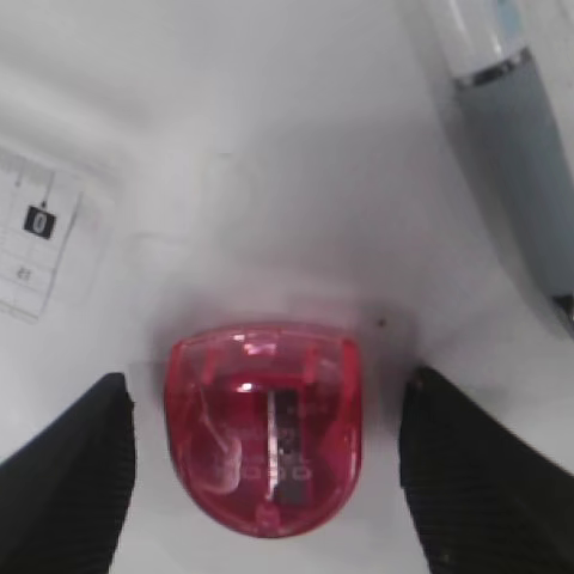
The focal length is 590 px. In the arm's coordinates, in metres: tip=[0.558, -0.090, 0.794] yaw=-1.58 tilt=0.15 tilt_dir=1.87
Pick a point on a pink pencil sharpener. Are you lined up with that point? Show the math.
Pink pencil sharpener: pixel (264, 428)
Where the gripper would land: (264, 388)
Offset right in the picture ≈ 0.002 m
Offset up in the picture ≈ 0.001 m
Picture right, in the arm's axes = (cos(yaw), sin(yaw)) = (cos(-1.58), sin(-1.58)) = (-0.009, -1.000)
Picture up, in the arm's axes = (-sin(yaw), cos(yaw)) = (1.000, -0.009)
Move = offset right × picture right + offset up × picture up = 0.002 × (-0.009, -1.000) + 0.001 × (1.000, -0.009) = (0.001, -0.002) m
New position = tip + move = (0.558, -0.090) + (0.001, -0.002) = (0.559, -0.092) m
Distance to move = √(0.001² + (-0.002)²) = 0.002 m
Lined up (within 0.02 m)? 0.002 < 0.02, so yes
